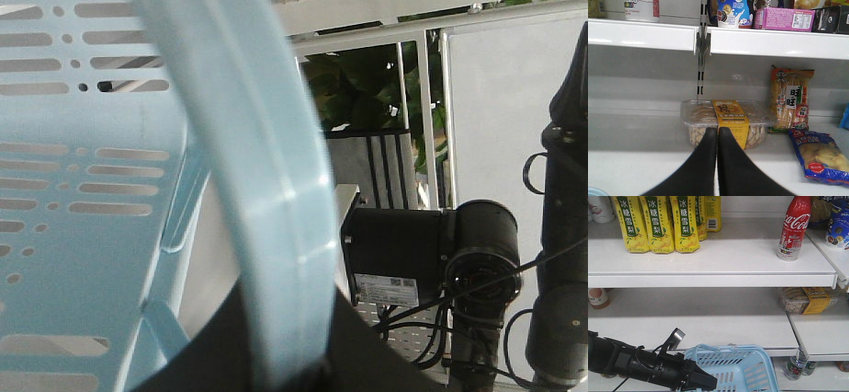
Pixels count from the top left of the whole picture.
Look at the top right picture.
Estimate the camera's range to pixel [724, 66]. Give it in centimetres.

That's 64.1 cm.

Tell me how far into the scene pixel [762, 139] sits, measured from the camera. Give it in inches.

20.4 in, roughly.

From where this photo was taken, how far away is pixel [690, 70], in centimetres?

Looks like 64.0 cm.

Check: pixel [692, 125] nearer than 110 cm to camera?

yep

